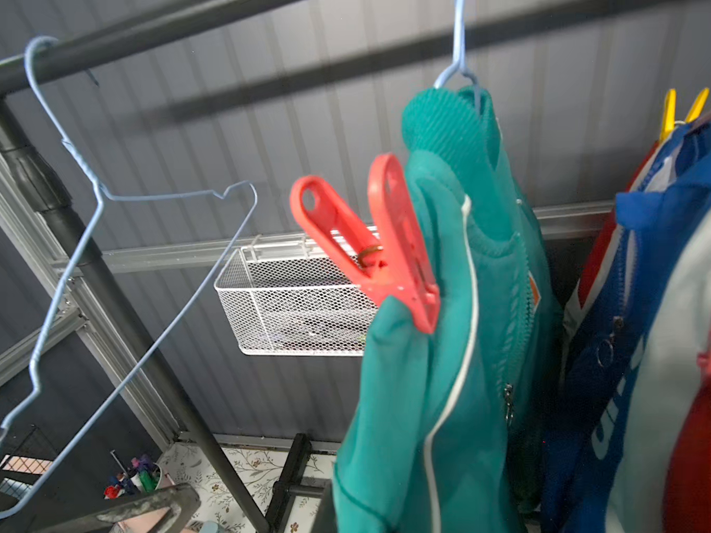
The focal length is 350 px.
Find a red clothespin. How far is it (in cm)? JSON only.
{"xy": [390, 271], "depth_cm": 10.0}
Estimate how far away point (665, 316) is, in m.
0.146
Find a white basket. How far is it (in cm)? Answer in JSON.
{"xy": [296, 307], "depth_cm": 46.5}
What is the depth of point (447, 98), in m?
0.134
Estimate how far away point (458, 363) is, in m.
0.108
